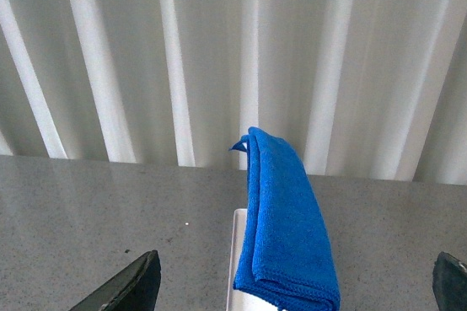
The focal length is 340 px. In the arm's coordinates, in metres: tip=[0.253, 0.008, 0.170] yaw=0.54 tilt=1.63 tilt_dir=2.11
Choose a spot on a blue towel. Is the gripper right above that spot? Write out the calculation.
Blue towel: at (286, 265)
Where the gripper would land: below the picture
Gap right in the picture ≈ 0.015 m
Gap up in the picture ≈ 0.160 m
Picture right, in the arm's axes = (cos(yaw), sin(yaw)) = (cos(0.54), sin(0.54)) = (0.858, 0.514)
Picture up, in the arm's axes = (-sin(yaw), cos(yaw)) = (-0.514, 0.858)
Move = gap right × picture right + gap up × picture up = 0.015 × (0.858, 0.514) + 0.160 × (-0.514, 0.858) = (-0.069, 0.145) m
Target = tip + move = (0.253, 0.008) + (-0.069, 0.145) = (0.184, 0.153) m
Length of the move = √((-0.069)² + 0.145²) = 0.161 m
Lined up (within 0.02 m)? 0.161 ≥ 0.02, so no
